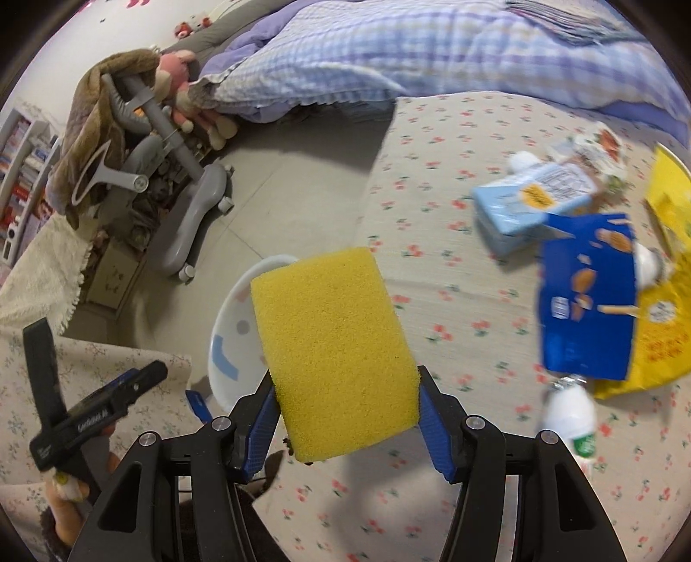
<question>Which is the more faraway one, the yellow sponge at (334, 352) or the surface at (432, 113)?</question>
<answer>the surface at (432, 113)</answer>
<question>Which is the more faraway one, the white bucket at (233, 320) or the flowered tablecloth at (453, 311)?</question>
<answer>the white bucket</answer>
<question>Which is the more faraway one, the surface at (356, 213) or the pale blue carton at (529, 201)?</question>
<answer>the surface at (356, 213)</answer>
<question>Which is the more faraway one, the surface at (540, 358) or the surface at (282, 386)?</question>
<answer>the surface at (540, 358)</answer>
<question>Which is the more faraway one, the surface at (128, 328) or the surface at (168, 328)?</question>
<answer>the surface at (128, 328)</answer>
